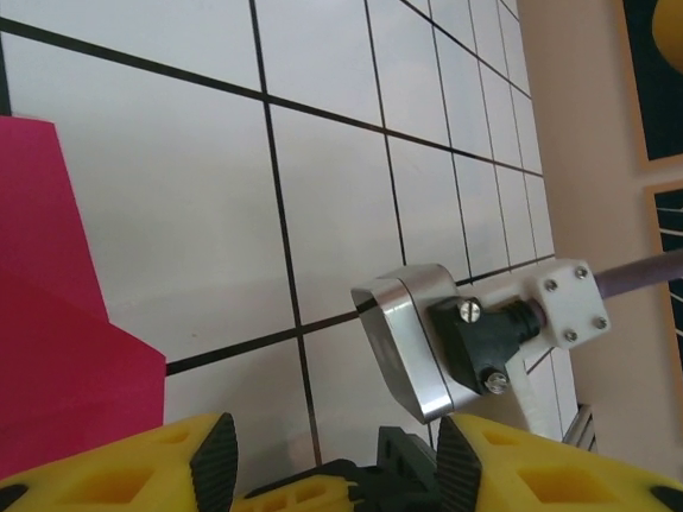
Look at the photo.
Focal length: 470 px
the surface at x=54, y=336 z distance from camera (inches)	5
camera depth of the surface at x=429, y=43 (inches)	14
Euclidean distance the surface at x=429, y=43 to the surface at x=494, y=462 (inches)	14
